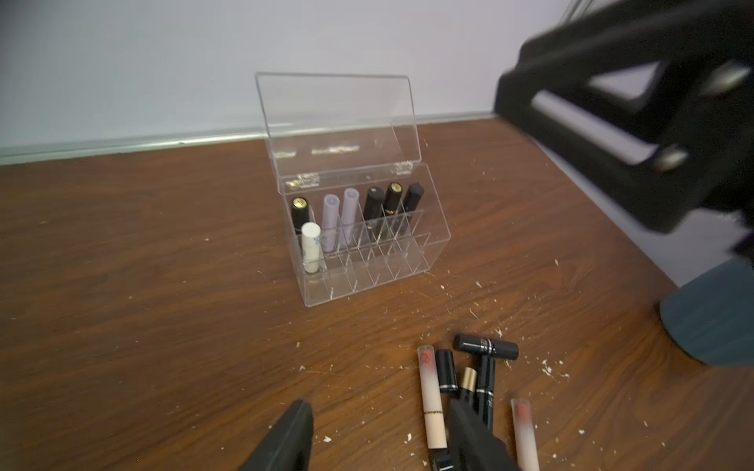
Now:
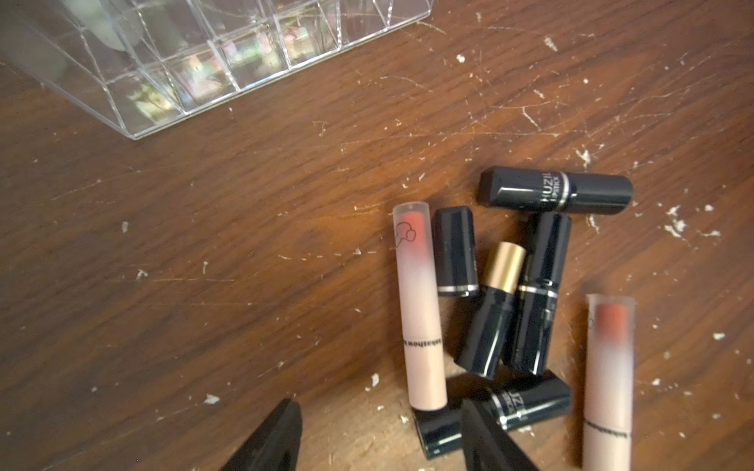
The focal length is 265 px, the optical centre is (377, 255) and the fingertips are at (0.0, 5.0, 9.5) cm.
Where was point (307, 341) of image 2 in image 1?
[376, 411]
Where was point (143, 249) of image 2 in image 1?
[304, 356]
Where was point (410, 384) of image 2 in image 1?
[428, 435]
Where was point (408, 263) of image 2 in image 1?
[425, 372]
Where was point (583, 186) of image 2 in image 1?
[498, 345]
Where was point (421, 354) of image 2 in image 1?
[433, 417]
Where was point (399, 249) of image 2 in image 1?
[421, 366]
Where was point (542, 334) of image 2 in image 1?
[489, 412]
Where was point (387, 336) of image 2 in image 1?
[415, 412]
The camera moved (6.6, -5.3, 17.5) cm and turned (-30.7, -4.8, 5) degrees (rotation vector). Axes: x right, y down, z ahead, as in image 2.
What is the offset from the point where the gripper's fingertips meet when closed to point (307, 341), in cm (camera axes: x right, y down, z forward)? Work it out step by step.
Match in image 1: (376, 411)
Lens distortion: small
Without the rotation = (376, 411) rotated by (30.7, 4.8, -5) degrees = (403, 253)
Parallax in x = 403 - 307 = 96 px
Pixels from centre = 403 - 377 = 26 px
Depth = (focal length × move right - pixels from centre × move ahead) / parallax = (265 × 6.6 - 26 × 17.5) / 96 = (1749 - 455) / 96 = 1294 / 96 = 13.5 cm
Right of the camera ≈ -3.6 cm
Down from the camera ≈ 4.1 cm
Offset = (right, down, depth) - fingertips = (-3.6, 4.1, 13.5) - (0.0, 5.0, 9.5) = (-3.6, -0.9, 4.0) cm
If I closed now, would that point be between the fingertips? no
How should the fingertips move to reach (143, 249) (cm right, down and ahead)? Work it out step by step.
Match in image 1: (304, 356)
Lens distortion: small
Without the rotation = (304, 356) rotated by (30.7, 4.8, -5) degrees = (334, 213)
Parallax in x = 334 - 143 = 191 px
Pixels from centre = 334 - 377 = -43 px
Depth = (focal length × move right - pixels from centre × move ahead) / parallax = (265 × 6.6 - (-43) × 17.5) / 191 = (1749 - (-752.5)) / 191 = 2501.5 / 191 = 13.1 cm
Right of the camera = (x - centre x) × depth / focal length = (143 - 377) × 13.1 / 265 = -11.6 cm
Down from the camera = (y - centre y) × depth / focal length = (249 - 255) × 13.1 / 265 = -0.3 cm
Offset = (right, down, depth) - fingertips = (-11.6, -0.3, 13.1) - (0.0, 5.0, 9.5) = (-11.6, -5.3, 3.6) cm
If I closed now, would that point be between the fingertips? no
